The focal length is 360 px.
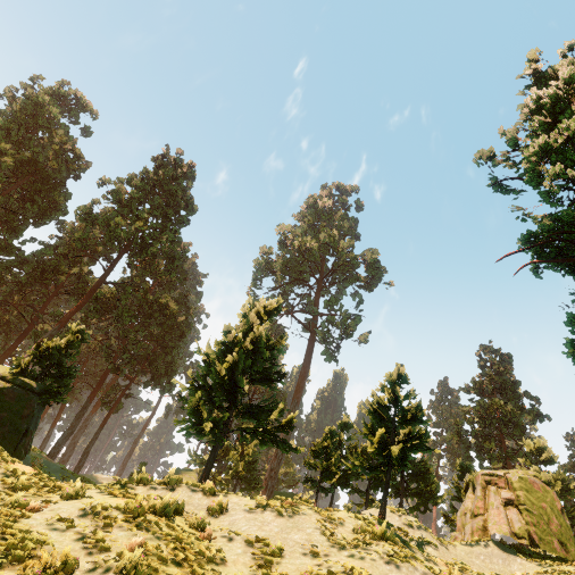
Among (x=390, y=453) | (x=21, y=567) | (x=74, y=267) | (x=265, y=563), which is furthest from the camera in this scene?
(x=74, y=267)

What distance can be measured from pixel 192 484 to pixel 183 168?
35.8 metres

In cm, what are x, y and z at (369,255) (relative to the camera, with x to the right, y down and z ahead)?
(1265, -502, 5413)

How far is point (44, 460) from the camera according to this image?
28578mm

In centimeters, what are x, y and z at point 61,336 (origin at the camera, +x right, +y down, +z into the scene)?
(-2226, 478, 3816)

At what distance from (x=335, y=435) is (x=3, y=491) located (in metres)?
12.7

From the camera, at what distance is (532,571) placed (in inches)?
620

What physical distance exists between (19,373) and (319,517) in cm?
1451

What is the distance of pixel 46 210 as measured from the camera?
125 feet

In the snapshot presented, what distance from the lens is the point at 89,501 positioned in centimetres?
1002

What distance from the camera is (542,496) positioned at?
739 inches

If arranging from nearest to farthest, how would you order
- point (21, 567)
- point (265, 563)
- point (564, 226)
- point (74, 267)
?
1. point (21, 567)
2. point (265, 563)
3. point (564, 226)
4. point (74, 267)

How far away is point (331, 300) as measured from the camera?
5302cm

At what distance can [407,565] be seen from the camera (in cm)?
954

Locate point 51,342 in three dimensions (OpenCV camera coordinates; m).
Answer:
(-11.25, 2.58, 18.48)

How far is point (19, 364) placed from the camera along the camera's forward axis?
58.0ft

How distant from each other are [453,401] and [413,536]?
60604 millimetres

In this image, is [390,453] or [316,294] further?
[316,294]

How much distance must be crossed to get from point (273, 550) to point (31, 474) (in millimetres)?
8113

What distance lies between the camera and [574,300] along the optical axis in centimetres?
1374

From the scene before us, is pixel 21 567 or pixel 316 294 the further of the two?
pixel 316 294

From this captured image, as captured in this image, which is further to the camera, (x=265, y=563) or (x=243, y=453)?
(x=243, y=453)

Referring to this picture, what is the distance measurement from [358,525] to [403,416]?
523 centimetres
